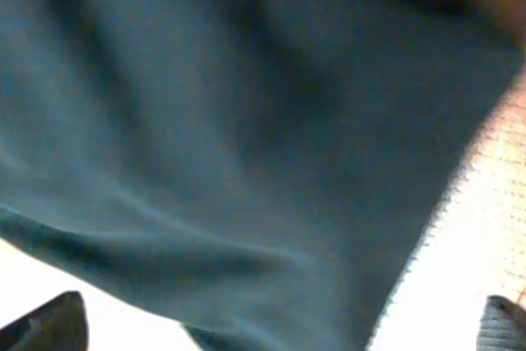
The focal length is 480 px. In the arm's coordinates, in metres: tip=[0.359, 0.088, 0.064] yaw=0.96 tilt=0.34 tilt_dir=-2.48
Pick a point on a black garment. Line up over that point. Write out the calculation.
Black garment: pixel (159, 81)
Spot straight below the gripper: (348, 207)
Error right in the picture ≈ -0.062 m
Error up in the picture ≈ 0.037 m
Picture right, in the arm's axes = (cos(yaw), sin(yaw)) = (cos(0.96), sin(0.96)) = (0.574, 0.819)
Picture up, in the arm's axes = (-sin(yaw), cos(yaw)) = (-0.819, 0.574)
Move = error right × picture right + error up × picture up = -0.062 × (0.574, 0.819) + 0.037 × (-0.819, 0.574) = (-0.066, -0.030) m
Target = tip + move = (0.359, 0.088) + (-0.066, -0.030) = (0.293, 0.058) m
Length of the move = √((-0.066)² + (-0.030)²) = 0.072 m
Lined up already (within 0.02 m)? 0.072 ≥ 0.02, so no
